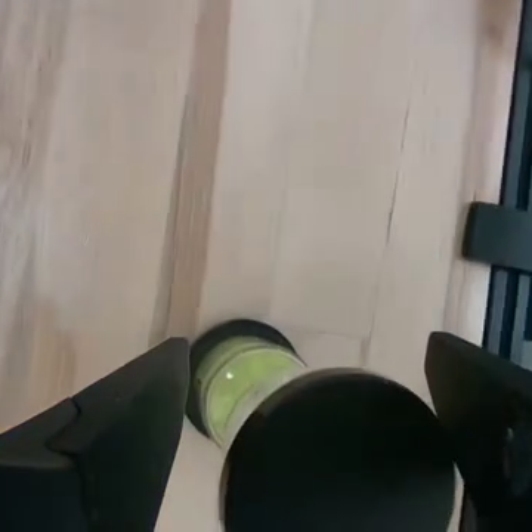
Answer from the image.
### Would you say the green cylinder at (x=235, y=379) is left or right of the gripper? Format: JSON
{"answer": "left"}

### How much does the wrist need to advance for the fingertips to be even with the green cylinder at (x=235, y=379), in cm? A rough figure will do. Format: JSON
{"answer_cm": 3}

